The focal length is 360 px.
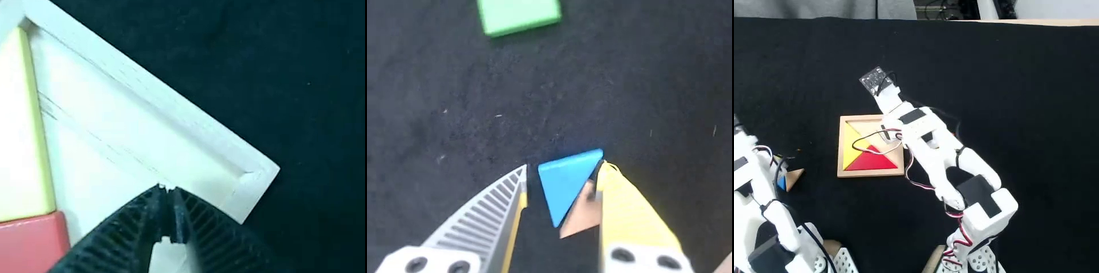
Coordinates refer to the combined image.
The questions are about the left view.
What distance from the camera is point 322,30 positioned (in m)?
0.143

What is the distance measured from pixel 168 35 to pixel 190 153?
0.046 m

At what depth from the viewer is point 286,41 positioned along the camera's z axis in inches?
5.62

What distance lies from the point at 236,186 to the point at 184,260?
0.035m

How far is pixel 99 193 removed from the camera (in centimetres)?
14.0

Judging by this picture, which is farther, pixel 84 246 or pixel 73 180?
pixel 73 180

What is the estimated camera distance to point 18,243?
5.30 inches

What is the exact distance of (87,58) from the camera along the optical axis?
13.9 cm

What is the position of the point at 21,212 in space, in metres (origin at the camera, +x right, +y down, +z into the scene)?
(-0.059, 0.028, 0.135)

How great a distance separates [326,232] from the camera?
14.3 cm

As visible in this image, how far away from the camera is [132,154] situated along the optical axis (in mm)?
140

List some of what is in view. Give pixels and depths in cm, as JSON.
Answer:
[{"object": "red triangle", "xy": [2, 262], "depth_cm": 13.5}]

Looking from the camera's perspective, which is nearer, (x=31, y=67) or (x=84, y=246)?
(x=84, y=246)

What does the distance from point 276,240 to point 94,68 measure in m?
0.098

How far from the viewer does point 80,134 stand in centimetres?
14.0

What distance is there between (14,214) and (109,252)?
58 mm

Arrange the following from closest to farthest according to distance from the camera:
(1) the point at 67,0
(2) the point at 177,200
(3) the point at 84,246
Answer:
(3) the point at 84,246 < (2) the point at 177,200 < (1) the point at 67,0

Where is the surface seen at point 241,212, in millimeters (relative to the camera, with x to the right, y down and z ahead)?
(23, 29, 137)
